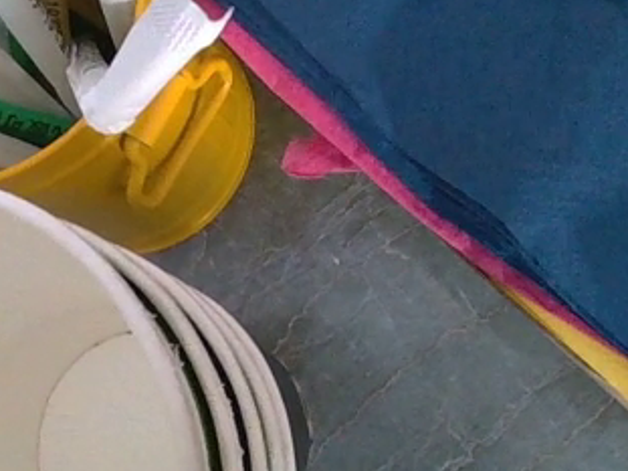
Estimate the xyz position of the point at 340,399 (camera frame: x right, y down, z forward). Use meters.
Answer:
(0.008, 0.054, 0.265)

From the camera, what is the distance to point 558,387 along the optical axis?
256mm

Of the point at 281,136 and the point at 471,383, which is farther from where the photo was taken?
the point at 281,136

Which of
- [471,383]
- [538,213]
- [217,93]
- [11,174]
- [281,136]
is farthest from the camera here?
[281,136]

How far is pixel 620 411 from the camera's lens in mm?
253

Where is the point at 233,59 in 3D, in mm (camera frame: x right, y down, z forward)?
(-24, -52, 233)

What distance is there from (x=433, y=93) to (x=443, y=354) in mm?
96

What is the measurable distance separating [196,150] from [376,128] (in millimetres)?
55

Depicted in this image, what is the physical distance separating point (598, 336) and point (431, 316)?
0.08m

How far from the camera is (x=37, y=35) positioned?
19.2 centimetres

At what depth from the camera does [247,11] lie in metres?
0.20

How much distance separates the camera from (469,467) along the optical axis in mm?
256

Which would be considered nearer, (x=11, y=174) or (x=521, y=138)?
(x=11, y=174)

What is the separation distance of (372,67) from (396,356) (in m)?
0.10

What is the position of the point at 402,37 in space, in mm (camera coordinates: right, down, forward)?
(22, -50, 204)

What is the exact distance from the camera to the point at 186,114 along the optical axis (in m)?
0.21

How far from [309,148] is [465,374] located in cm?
9.7

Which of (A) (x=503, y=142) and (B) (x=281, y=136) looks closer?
(A) (x=503, y=142)

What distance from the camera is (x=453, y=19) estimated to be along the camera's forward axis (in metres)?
0.20

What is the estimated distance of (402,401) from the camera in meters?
0.26

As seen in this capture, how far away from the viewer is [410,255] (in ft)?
0.88

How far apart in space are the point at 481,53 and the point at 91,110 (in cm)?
11.9

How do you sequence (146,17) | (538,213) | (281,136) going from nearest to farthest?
(146,17) → (538,213) → (281,136)
